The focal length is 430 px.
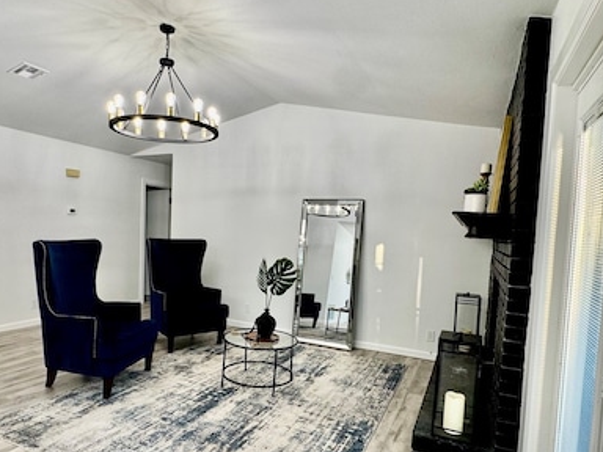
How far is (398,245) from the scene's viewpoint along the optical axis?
15.4ft

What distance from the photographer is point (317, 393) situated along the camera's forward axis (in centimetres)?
342

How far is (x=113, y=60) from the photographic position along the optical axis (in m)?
3.52

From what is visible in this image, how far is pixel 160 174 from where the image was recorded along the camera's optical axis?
23.1 ft

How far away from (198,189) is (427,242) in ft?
9.88

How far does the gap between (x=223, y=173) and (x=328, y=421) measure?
354 cm

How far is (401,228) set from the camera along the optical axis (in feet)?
15.3

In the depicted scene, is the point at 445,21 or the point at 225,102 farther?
the point at 225,102

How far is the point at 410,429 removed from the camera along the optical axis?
293 centimetres

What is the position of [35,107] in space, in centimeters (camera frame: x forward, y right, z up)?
(429, -276, 122)

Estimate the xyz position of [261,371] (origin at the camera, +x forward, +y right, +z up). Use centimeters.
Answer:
(382, -38, -135)

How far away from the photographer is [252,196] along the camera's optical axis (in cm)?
537

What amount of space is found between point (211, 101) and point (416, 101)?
217 centimetres

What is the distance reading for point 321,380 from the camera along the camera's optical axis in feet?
12.2

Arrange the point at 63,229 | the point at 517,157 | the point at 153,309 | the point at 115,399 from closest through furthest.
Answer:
the point at 517,157 → the point at 115,399 → the point at 153,309 → the point at 63,229

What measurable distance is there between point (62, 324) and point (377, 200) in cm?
331

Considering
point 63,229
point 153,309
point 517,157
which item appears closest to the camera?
point 517,157

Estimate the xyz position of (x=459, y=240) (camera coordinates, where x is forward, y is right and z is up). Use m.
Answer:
(4.47, 1.58, -0.17)

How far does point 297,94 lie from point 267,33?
1.62m

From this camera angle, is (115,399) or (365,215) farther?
(365,215)

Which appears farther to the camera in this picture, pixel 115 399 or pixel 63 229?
pixel 63 229

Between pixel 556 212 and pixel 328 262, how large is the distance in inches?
122

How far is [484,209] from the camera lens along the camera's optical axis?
3.09 metres
